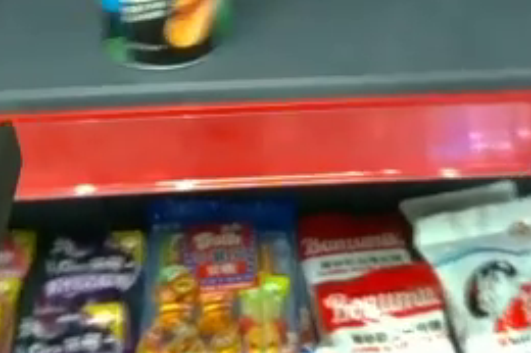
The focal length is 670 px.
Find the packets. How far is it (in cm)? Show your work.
Position in the image: (215, 309)
Edge pixels: (146, 303), (305, 303)
Apparent span = 305 - 146 = 159 px
Actual span ≈ 16.2 cm
Depth = focal length × actual span / apparent span = 670 × 16.2 / 159 = 68.3 cm
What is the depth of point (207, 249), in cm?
71.3
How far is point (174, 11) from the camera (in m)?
0.298
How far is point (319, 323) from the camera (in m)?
0.662
